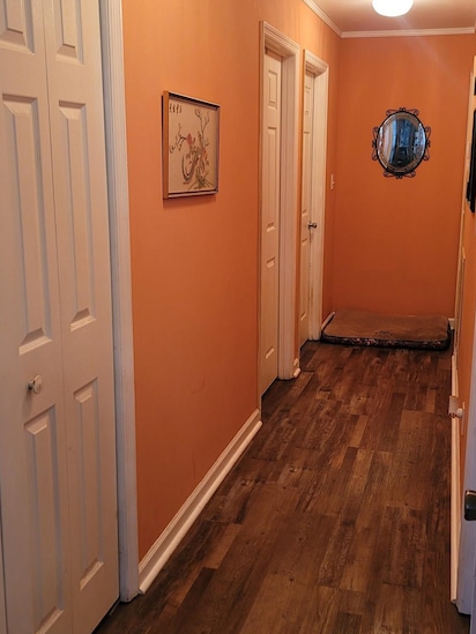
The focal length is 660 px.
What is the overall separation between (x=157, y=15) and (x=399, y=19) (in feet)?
11.0

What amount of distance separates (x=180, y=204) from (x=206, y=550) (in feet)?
4.26

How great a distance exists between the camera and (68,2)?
1.66 metres

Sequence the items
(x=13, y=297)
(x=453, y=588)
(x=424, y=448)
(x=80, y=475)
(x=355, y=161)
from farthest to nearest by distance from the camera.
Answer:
(x=355, y=161), (x=424, y=448), (x=453, y=588), (x=80, y=475), (x=13, y=297)

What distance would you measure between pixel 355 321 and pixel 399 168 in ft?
4.46

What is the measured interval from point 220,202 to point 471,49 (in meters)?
3.44

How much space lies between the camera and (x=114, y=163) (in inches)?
74.8

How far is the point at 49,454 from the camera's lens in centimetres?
173

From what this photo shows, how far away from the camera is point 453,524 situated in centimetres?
257

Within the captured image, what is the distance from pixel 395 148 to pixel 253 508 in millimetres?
3703

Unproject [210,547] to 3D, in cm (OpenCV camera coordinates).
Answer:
(-10, 88, 252)

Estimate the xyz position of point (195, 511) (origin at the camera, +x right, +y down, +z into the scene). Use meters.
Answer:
(-0.17, 0.80, 2.73)

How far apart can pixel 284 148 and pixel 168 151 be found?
200 centimetres

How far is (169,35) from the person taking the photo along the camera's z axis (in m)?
2.20

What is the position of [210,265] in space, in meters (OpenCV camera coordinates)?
(-0.11, -0.22, 2.75)

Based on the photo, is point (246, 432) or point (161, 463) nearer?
point (161, 463)

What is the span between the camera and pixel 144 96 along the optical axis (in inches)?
81.2

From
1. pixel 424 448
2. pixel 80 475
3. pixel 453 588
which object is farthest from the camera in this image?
pixel 424 448

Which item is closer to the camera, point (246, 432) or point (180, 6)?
point (180, 6)

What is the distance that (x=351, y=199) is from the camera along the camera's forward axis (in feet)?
18.6

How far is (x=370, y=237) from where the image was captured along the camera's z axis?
5.71 m

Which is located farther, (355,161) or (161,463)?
(355,161)

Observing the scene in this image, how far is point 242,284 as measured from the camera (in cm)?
320
